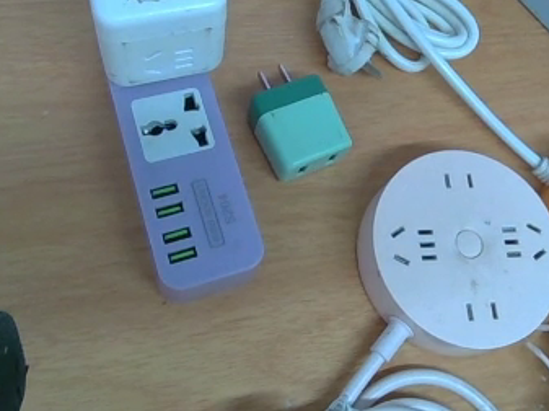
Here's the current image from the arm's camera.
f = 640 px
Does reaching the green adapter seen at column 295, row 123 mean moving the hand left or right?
For the green adapter seen at column 295, row 123, it's left.
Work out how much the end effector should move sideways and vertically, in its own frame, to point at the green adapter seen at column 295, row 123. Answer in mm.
It's 14mm to the left and 71mm down.
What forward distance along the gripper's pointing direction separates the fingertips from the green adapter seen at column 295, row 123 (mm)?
Roughly 224mm ahead of the tips.
